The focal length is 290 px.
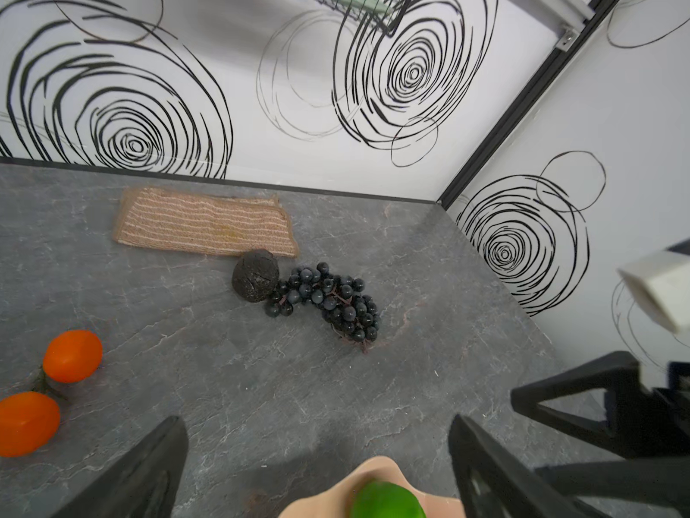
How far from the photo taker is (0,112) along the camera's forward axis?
344mm

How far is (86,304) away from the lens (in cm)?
28.5

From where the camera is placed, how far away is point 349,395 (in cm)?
35.8

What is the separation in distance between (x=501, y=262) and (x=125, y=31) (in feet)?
2.759

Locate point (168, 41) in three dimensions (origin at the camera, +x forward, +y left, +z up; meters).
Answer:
(0.379, 0.243, 0.278)

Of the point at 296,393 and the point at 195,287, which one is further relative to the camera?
the point at 195,287

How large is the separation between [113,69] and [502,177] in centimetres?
81.2

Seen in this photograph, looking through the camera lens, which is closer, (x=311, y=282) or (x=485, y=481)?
(x=485, y=481)

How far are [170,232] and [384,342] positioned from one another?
1.111ft

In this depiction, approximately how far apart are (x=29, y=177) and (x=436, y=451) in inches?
24.24

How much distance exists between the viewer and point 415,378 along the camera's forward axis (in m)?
0.420

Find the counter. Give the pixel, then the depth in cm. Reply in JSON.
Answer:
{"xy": [221, 380], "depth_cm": 30.1}

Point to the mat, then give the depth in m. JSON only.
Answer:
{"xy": [204, 221], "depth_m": 0.414}

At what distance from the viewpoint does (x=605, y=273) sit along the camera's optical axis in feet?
2.000

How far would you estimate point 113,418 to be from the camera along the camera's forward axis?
0.241 metres

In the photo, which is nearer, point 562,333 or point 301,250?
point 301,250

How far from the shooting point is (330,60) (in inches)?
19.14

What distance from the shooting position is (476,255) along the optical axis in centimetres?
73.5

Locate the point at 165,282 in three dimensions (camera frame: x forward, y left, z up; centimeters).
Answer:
(34.1, 22.4, -2.7)
